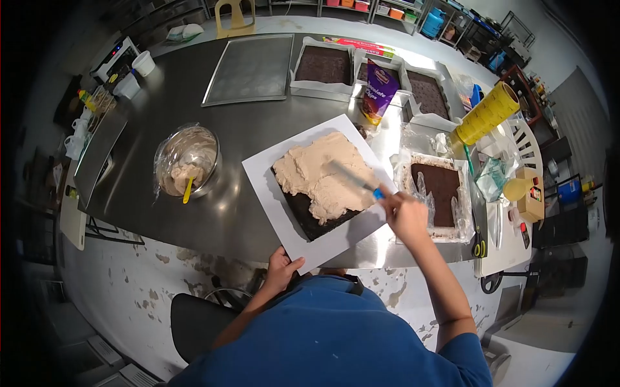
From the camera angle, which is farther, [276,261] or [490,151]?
[490,151]

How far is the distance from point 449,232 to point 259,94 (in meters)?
0.811

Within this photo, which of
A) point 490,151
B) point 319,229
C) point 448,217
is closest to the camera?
point 319,229

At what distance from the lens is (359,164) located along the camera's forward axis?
17.22 inches

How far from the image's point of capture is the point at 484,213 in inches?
22.57

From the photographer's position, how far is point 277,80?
649mm

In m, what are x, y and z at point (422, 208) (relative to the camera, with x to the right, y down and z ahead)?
(0.192, 0.027, 0.324)

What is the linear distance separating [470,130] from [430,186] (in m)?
0.321

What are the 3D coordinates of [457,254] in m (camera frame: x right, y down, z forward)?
(0.478, 0.204, 0.522)

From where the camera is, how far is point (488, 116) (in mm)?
439

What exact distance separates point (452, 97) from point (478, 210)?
54.1 centimetres

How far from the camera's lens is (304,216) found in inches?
15.96

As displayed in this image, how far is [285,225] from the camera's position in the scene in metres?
0.424

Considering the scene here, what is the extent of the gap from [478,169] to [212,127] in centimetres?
106.9

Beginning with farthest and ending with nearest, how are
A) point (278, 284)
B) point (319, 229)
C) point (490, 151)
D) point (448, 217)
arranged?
point (490, 151) → point (448, 217) → point (319, 229) → point (278, 284)

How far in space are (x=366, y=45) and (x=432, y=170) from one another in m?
0.603

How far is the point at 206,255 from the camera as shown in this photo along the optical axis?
1.179 m

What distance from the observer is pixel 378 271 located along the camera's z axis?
4.084ft

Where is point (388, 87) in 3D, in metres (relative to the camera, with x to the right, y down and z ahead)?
(0.199, -0.293, 0.462)

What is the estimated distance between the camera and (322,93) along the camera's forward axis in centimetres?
61.1

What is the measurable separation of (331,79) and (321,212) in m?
0.528

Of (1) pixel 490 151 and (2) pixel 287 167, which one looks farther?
(1) pixel 490 151
